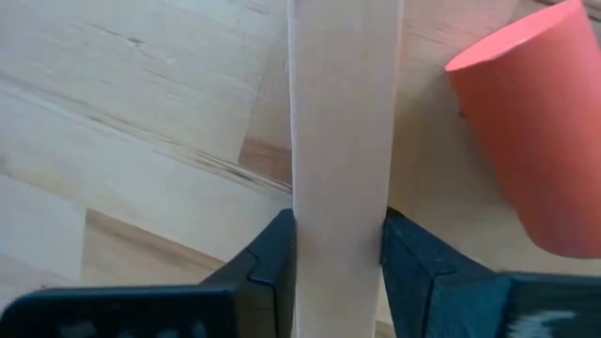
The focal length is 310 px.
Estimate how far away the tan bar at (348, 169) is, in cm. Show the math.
Real size ≈ 2.8 cm
Opposite edges: (292, 169), (390, 169)
Size in the image = 390 - 292 = 98 px
Distance = focal length × real size / size in the image = 310 × 2.8 / 98 = 8.9 cm
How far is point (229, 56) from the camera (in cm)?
9.0
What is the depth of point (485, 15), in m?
0.08
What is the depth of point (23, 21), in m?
0.09
